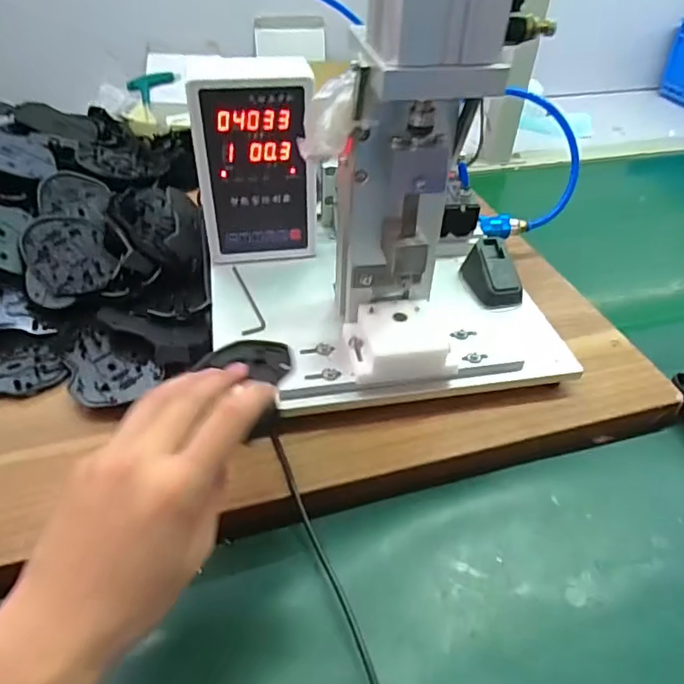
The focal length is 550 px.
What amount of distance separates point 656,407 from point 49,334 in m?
0.542

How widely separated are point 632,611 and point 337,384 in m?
0.256

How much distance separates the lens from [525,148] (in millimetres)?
911

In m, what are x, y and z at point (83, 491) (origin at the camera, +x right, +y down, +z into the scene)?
(-0.121, 0.070, 0.259)

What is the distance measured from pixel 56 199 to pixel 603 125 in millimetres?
932

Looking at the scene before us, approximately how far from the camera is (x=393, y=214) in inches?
16.26

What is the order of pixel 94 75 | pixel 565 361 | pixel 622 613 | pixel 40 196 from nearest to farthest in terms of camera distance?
pixel 622 613
pixel 565 361
pixel 40 196
pixel 94 75

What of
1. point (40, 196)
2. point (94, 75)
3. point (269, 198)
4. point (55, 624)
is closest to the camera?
point (55, 624)

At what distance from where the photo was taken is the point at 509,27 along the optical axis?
31.1 centimetres

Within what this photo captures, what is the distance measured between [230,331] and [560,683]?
1.157ft

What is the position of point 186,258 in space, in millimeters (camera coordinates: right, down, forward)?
(-157, -84, 560)

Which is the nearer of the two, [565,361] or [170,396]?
[170,396]

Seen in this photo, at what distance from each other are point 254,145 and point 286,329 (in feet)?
0.553

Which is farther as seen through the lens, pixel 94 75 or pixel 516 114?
pixel 94 75

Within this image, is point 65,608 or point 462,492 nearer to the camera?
point 65,608

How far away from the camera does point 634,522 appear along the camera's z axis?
1.369ft

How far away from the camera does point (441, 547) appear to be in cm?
39.7

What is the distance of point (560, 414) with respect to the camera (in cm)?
46.3

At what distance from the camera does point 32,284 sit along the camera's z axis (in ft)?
1.732

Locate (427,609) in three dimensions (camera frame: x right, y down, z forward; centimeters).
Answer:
(5.6, 17.6, 36.4)

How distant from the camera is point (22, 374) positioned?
0.469m

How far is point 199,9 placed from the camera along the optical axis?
1.117 m

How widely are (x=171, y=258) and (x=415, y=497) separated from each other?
0.328 m
